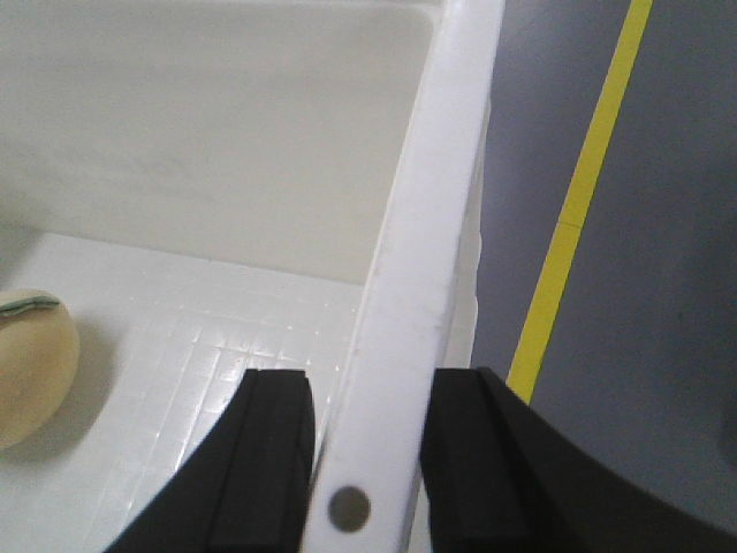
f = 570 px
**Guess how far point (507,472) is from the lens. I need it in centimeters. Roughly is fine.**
Around 8 centimeters

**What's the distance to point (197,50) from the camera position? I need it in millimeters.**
Around 215 millimeters

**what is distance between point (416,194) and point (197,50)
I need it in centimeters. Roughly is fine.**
Around 13 centimeters

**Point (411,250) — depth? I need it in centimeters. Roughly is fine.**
Around 12 centimeters

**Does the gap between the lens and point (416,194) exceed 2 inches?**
Yes

